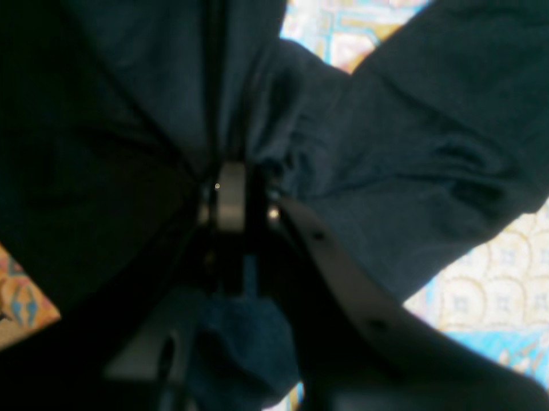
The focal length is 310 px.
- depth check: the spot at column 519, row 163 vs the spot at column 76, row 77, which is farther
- The spot at column 519, row 163.
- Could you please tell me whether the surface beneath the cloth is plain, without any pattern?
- No, it's patterned.
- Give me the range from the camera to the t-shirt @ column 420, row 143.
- The camera is 16.3 centimeters from the t-shirt @ column 420, row 143.
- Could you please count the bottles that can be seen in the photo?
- There are no bottles in view.
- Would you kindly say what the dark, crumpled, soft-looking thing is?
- A piece of fabric, possibly clothing.
